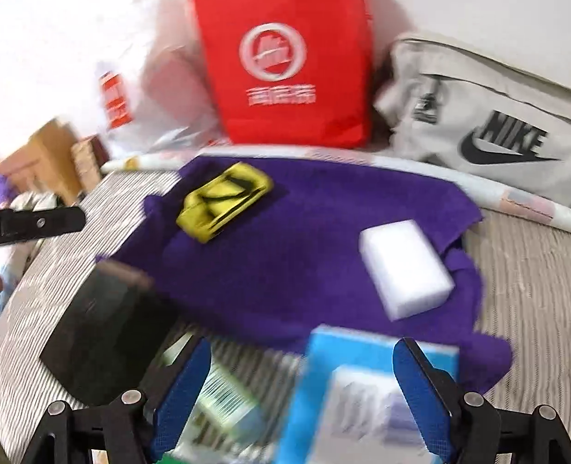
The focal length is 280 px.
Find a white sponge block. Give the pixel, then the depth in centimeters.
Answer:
(406, 270), 20.5 centimeters

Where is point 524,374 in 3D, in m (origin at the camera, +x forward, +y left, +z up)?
(0.149, -0.199, -0.112)

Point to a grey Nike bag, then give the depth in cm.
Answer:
[498,127], 24.7 cm

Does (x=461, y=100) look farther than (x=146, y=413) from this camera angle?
Yes

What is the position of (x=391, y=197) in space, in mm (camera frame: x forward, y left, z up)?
(295, -116, 40)

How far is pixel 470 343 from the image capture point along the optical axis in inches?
5.63

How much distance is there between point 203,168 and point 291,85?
16.3 cm

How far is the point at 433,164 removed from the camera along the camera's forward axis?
0.311 metres

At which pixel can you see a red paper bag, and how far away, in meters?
[291,62], 0.325 meters

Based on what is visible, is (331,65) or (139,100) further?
(139,100)

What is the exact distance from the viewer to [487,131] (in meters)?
0.256

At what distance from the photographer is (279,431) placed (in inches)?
6.46

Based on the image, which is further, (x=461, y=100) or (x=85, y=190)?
(x=85, y=190)

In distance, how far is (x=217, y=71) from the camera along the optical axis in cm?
37.1

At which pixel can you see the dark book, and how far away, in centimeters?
(102, 330), 17.4 centimeters

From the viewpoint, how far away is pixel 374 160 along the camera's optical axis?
31.6 centimetres

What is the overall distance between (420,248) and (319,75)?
9.91 inches

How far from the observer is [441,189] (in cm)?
27.0

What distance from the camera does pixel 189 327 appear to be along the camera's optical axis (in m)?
0.236

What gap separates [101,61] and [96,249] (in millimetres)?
322

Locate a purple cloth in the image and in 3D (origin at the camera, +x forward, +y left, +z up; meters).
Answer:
(286,256), at (0.272, -0.001, -0.023)

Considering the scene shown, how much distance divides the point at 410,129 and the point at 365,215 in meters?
0.133
